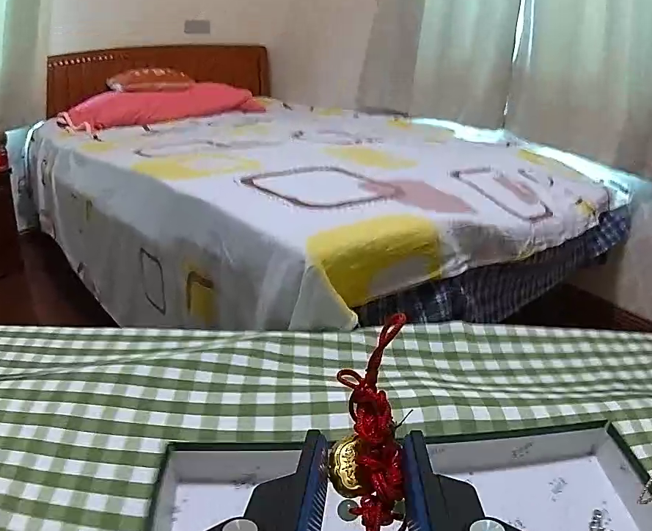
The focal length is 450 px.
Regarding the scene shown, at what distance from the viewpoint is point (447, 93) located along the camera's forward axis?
1762 millimetres

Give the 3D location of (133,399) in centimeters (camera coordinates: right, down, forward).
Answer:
(-16.3, 10.5, 34.2)

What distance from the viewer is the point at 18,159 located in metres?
1.80

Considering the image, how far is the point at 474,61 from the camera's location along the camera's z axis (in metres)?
1.63

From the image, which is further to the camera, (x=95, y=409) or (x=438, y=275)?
(x=438, y=275)

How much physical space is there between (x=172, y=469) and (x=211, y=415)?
76 millimetres

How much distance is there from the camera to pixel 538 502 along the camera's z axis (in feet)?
0.84

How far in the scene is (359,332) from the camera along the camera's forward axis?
1.562 ft

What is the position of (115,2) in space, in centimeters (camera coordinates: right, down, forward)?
(-113.3, -143.7, 192.9)

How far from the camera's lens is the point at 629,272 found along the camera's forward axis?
143.8 cm

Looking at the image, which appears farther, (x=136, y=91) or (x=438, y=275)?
(x=136, y=91)

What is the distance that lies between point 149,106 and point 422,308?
1.69 meters

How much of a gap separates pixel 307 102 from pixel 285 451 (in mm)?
2501

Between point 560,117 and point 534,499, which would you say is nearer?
point 534,499

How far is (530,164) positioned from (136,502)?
4.556 feet

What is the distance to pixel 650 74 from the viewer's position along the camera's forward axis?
114.9 cm

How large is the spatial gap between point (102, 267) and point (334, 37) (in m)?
1.85

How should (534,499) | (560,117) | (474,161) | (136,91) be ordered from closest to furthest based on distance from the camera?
(534,499)
(474,161)
(560,117)
(136,91)

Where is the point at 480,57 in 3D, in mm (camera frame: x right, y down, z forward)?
(590, -853, 1605)

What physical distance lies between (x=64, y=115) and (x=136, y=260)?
1448 mm

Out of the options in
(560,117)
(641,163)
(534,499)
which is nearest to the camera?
(534,499)

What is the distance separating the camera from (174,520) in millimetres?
239

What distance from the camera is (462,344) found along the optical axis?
0.47m
